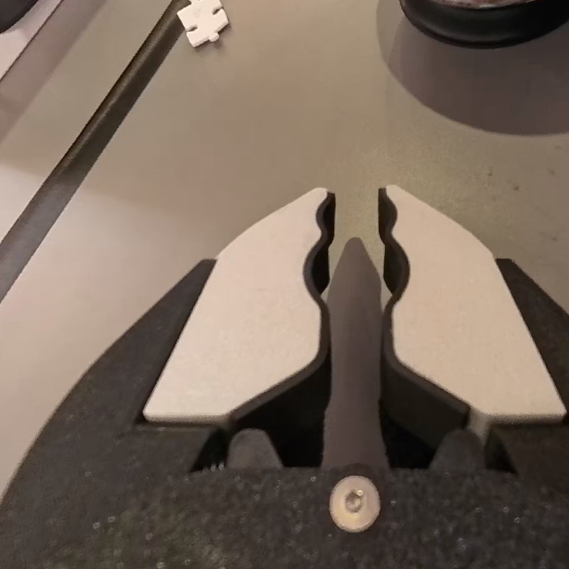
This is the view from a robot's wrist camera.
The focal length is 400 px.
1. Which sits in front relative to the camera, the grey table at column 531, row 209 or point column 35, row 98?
The grey table at column 531, row 209
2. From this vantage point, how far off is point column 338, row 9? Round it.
7 inches
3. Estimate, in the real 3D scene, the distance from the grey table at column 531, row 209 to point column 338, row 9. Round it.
6 inches
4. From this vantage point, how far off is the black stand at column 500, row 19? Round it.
6 inches
